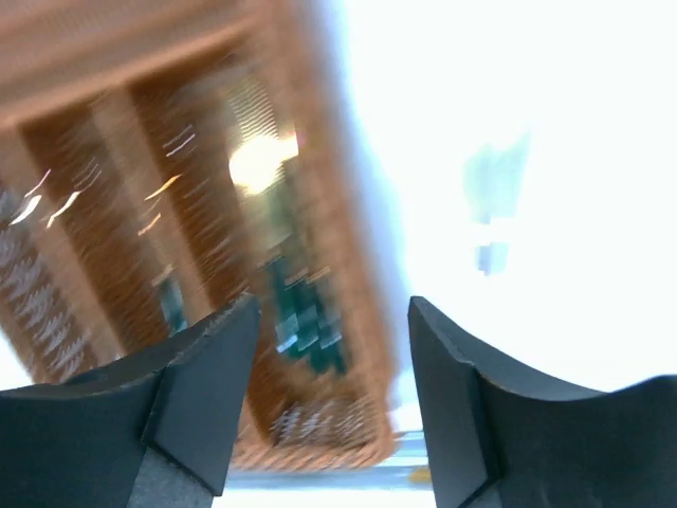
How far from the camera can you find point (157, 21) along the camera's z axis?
238mm

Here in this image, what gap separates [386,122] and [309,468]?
0.760 feet

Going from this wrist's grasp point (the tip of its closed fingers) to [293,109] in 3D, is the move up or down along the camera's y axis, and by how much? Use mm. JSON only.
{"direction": "up", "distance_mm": 88}

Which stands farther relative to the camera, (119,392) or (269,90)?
(269,90)

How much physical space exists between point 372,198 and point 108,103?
0.506ft

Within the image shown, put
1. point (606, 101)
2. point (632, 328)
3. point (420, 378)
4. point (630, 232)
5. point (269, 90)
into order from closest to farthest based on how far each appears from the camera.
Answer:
point (420, 378)
point (269, 90)
point (606, 101)
point (630, 232)
point (632, 328)

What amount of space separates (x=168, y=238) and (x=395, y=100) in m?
0.156

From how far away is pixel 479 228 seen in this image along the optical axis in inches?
9.94

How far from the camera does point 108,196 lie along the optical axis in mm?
294

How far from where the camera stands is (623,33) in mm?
198

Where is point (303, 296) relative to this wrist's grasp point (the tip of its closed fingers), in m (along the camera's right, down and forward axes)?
(-0.025, 0.013, 0.140)

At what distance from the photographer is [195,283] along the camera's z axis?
0.264m

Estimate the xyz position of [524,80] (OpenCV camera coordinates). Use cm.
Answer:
(9.2, -8.9, 21.6)

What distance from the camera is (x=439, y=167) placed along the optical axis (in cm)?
24.3

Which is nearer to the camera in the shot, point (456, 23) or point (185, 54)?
point (185, 54)

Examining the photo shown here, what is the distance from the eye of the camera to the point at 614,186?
226 mm

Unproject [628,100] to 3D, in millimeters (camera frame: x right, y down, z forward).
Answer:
(143, -77, 208)

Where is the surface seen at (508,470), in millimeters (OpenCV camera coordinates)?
(23, 32, 60)

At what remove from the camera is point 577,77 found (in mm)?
210

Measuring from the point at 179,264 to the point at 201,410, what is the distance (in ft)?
0.591

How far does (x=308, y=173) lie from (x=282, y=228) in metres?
0.072

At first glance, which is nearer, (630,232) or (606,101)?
(606,101)

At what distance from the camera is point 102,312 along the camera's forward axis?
29.4 centimetres

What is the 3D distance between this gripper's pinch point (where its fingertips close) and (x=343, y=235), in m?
0.096

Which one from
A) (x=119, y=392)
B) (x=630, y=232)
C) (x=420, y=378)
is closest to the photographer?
(x=119, y=392)

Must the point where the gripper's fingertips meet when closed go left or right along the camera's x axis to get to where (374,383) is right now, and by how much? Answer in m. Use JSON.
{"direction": "right", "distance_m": 0.022}

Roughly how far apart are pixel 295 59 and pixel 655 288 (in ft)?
0.807
